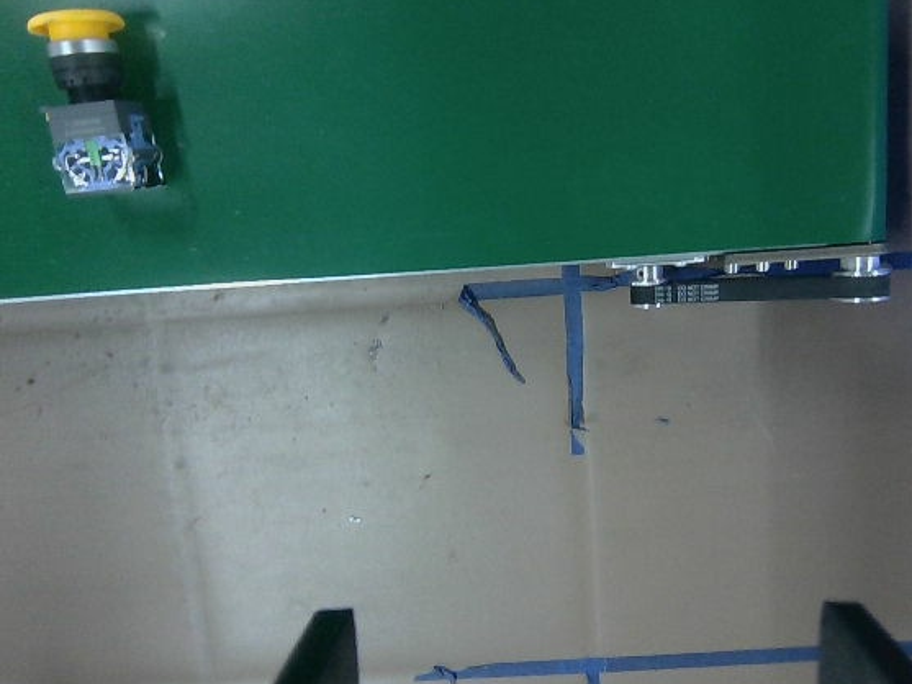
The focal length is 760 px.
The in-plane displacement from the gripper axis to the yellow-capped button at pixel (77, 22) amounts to 21.5 cm to the left and 18.4 cm up.
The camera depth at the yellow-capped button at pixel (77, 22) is 34.1 cm.
